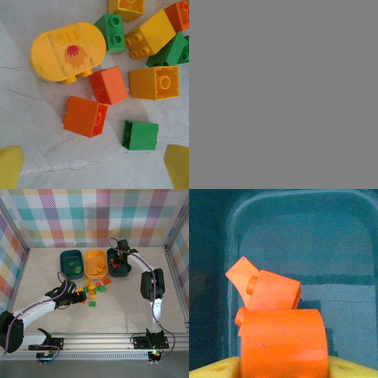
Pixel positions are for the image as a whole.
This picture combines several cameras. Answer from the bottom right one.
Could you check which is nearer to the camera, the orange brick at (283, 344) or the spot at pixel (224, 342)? The orange brick at (283, 344).
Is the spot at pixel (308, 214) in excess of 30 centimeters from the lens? Nope.
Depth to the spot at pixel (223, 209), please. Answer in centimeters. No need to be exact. About 17 centimeters.
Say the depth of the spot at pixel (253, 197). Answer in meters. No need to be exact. About 0.18 meters.
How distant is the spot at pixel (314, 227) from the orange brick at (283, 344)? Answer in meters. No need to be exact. About 0.12 meters.
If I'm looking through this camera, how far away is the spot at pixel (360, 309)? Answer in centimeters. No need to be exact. About 16 centimeters.
